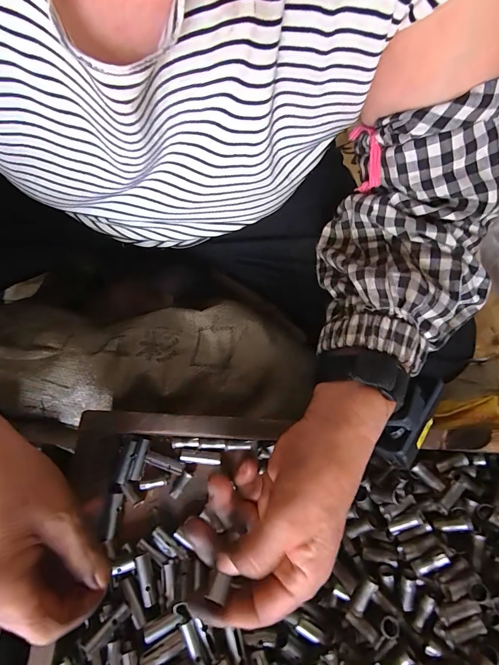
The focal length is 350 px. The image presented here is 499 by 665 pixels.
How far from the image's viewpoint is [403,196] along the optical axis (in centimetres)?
26.4

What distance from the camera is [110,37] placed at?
180 millimetres

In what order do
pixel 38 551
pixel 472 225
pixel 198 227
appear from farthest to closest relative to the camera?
pixel 198 227 > pixel 472 225 > pixel 38 551

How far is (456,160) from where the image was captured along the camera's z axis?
237mm

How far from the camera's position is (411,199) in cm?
26.0

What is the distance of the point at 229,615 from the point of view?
20.1 centimetres

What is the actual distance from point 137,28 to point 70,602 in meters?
0.323

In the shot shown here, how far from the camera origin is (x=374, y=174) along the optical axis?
25.9 centimetres

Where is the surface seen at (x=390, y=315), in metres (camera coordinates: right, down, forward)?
(0.100, -0.012, 0.247)

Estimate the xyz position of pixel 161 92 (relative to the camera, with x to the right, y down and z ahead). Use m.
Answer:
(-0.053, -0.144, 0.208)

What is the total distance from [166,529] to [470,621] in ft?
0.754

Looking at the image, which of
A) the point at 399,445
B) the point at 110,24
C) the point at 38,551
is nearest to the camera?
the point at 110,24

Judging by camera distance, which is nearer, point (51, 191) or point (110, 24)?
point (110, 24)

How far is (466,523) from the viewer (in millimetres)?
245

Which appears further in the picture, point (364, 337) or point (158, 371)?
point (158, 371)

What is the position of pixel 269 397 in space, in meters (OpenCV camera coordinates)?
(0.020, 0.064, 0.342)

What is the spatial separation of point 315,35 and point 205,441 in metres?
0.308

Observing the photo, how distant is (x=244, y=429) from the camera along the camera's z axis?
29.4 cm

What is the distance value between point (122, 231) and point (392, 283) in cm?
27.0

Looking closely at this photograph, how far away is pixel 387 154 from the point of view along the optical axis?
252 mm

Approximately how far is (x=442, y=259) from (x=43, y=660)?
0.399 meters

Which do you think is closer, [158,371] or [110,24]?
[110,24]
